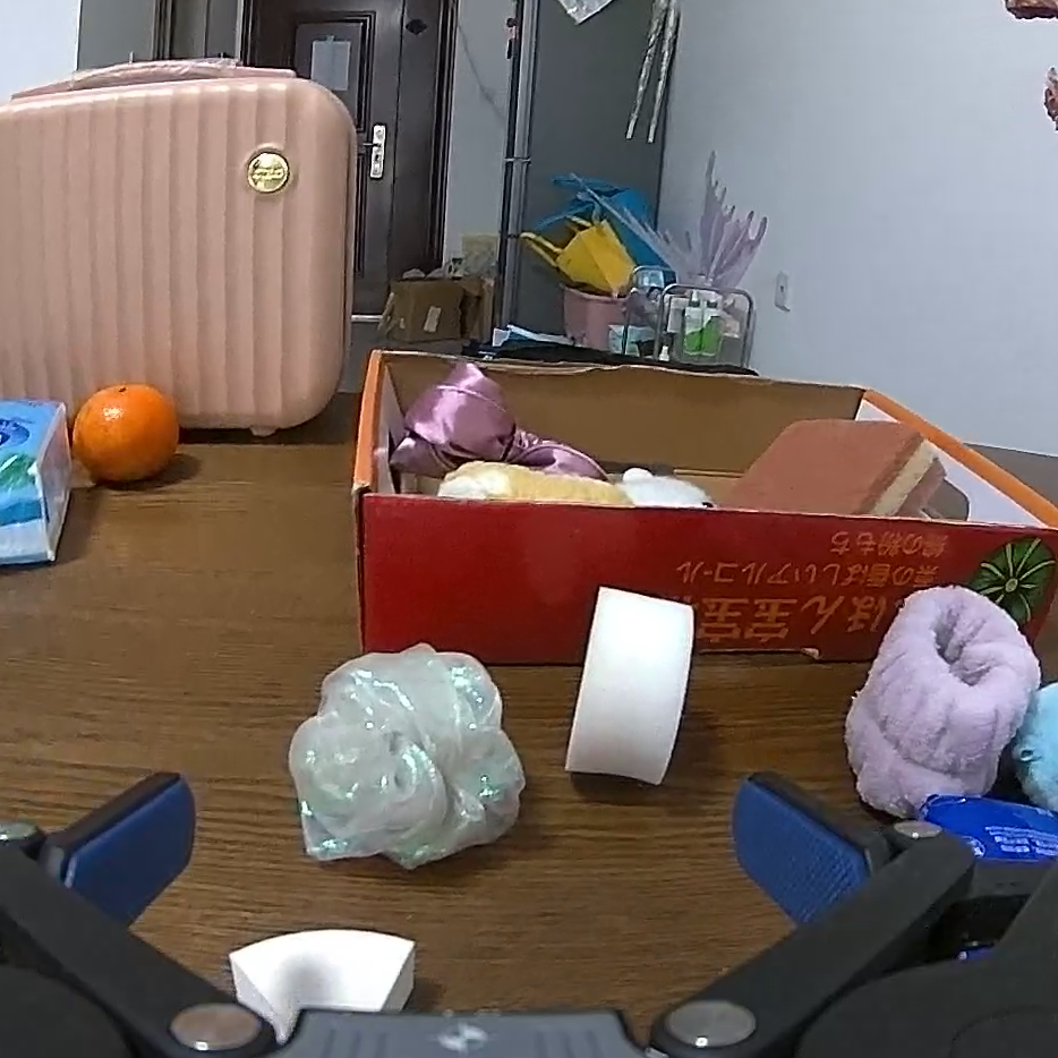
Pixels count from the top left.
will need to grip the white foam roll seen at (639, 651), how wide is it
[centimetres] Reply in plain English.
In reality, the white foam roll seen at (639, 651) is 3.0 centimetres wide.
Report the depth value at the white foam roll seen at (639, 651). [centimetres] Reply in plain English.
From the viewpoint of this photo, the white foam roll seen at (639, 651) is 23.9 centimetres away.
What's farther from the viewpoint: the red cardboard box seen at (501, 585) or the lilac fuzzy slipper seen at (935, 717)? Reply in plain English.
As for the red cardboard box seen at (501, 585) and the lilac fuzzy slipper seen at (935, 717), the farther away is the red cardboard box.
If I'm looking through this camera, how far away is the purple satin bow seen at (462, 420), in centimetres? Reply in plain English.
The distance between the lens and the purple satin bow seen at (462, 420) is 40.2 centimetres.
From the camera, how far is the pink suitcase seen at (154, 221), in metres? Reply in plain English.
Looking through the camera, the pink suitcase seen at (154, 221) is about 0.457 metres away.
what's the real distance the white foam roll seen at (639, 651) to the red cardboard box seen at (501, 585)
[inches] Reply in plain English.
distance from the white foam roll seen at (639, 651) to the red cardboard box seen at (501, 585) is roughly 3.0 inches
